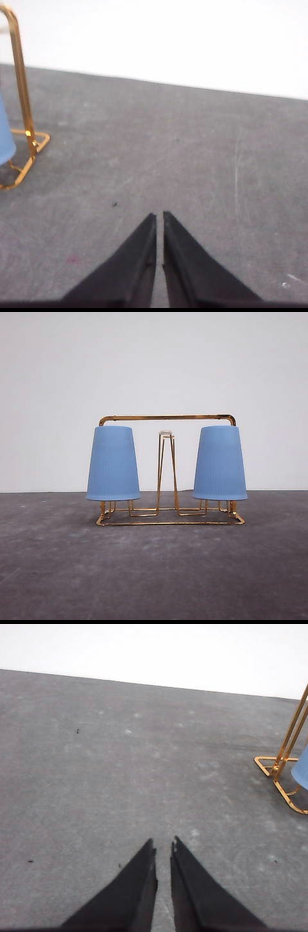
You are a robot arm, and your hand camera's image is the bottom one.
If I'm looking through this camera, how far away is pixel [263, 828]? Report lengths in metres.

about 0.312 m

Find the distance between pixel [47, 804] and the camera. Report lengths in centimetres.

about 30.3 cm

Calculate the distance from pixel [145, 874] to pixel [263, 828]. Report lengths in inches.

about 9.9 in

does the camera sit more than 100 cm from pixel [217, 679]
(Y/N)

N

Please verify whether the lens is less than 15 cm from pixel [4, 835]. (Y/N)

N

